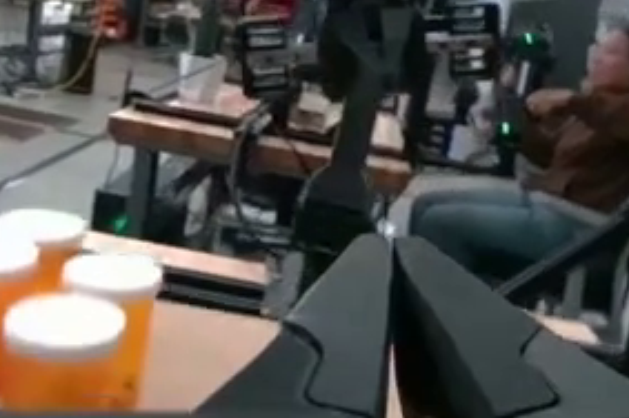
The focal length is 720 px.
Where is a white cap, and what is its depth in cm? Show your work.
Location: (61, 325)
Opposite edges: (3, 327), (123, 327)
Size in pixels = 123 - 3 = 120 px
Actual size ≈ 4.4 cm
Depth = focal length · actual size / size in pixels = 720 · 4.4 / 120 = 26.4 cm
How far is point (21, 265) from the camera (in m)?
0.327
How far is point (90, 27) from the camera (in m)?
5.533
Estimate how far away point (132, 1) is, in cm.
549.0
